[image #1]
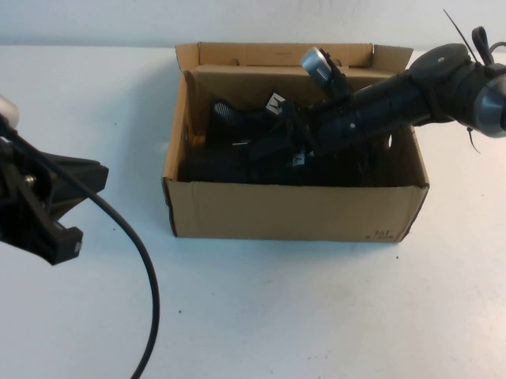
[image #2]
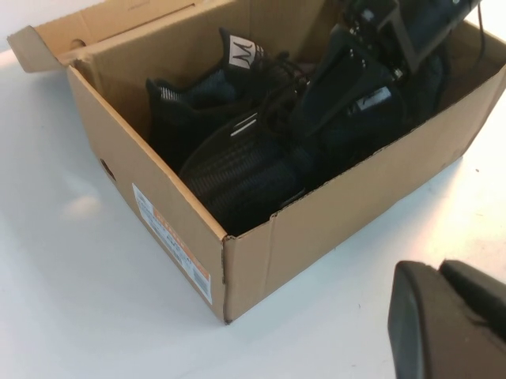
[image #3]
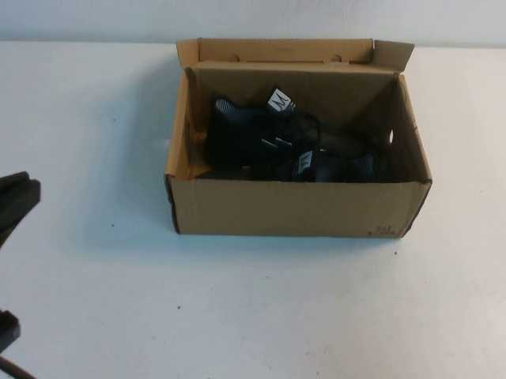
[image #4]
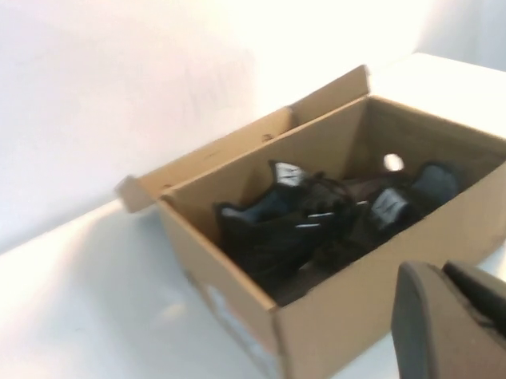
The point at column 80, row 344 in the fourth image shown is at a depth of 0.54 m.
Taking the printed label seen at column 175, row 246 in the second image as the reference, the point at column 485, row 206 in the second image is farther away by 0.09 m.
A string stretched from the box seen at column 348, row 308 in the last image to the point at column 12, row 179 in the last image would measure 0.50 m.
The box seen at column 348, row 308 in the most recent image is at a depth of 0.41 m.
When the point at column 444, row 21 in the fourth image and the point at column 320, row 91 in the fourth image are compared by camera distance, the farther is the point at column 444, row 21 in the fourth image.
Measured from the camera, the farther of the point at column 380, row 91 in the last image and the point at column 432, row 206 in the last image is the point at column 380, row 91 in the last image.
